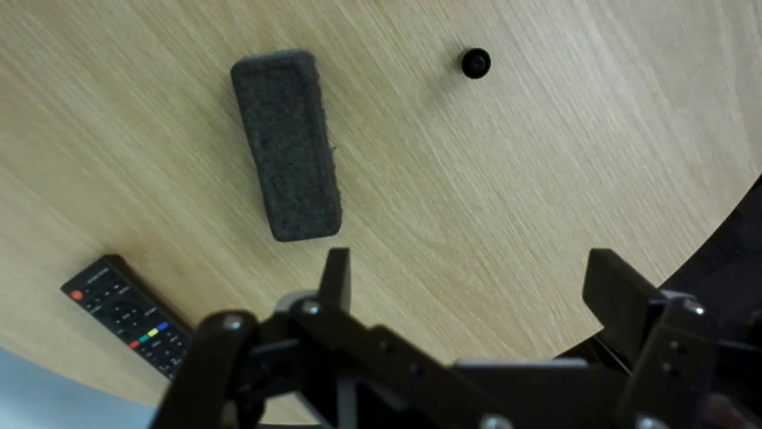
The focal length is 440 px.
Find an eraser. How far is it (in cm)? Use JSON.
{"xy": [288, 149], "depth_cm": 29.0}
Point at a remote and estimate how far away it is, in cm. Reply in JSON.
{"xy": [128, 319], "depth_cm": 35.0}
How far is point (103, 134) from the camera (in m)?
0.313
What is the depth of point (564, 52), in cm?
29.0
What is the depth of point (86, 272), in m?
0.334
